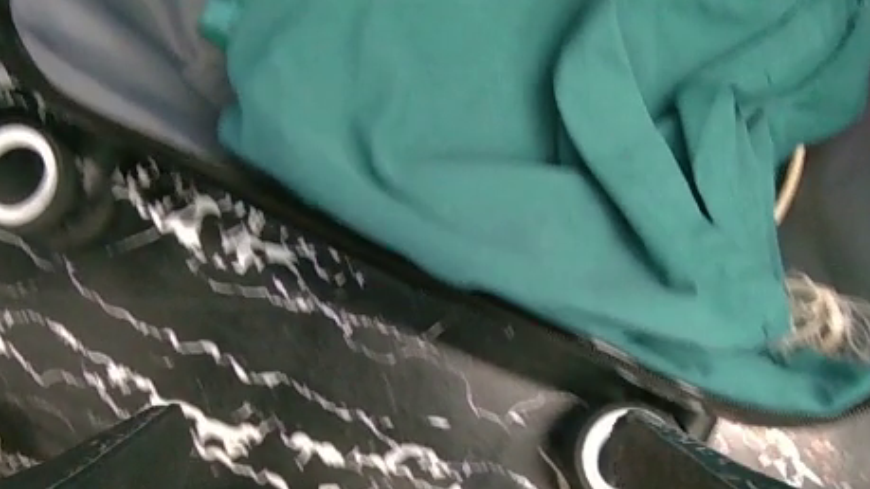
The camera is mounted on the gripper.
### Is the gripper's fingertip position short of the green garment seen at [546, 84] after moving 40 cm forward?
No.

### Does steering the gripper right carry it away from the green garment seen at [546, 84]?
No.

